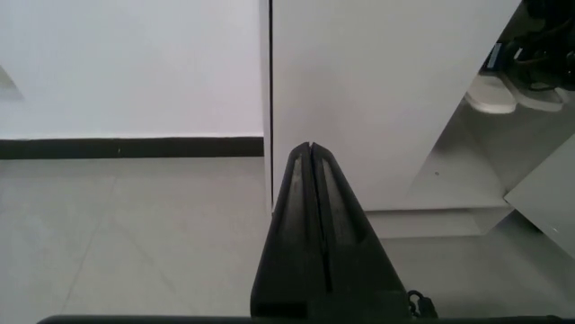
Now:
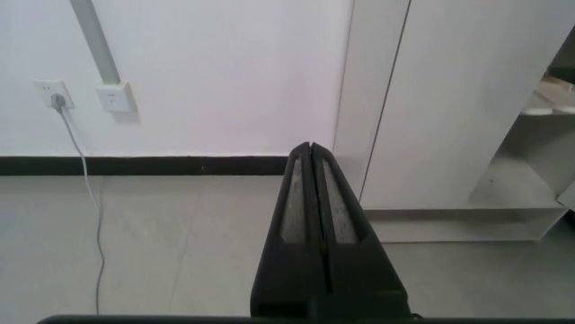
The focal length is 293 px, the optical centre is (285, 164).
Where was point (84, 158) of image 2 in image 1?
out of view
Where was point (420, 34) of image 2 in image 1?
out of view
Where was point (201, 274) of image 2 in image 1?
[101, 278]
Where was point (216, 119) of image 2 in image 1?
[118, 96]
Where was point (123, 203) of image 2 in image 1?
[23, 193]
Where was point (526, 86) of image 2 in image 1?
[457, 75]
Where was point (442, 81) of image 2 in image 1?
[339, 68]
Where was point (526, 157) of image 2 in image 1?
[481, 145]
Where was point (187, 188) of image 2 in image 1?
[99, 174]
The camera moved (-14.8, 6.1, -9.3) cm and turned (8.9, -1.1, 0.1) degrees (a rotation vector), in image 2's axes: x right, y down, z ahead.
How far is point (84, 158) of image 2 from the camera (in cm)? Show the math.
Same point in image 1: out of view, so can't triangulate
Depth ≈ 70.1 cm
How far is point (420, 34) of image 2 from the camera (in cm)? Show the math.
Same point in image 1: out of view, so can't triangulate
Depth ≈ 33.6 cm
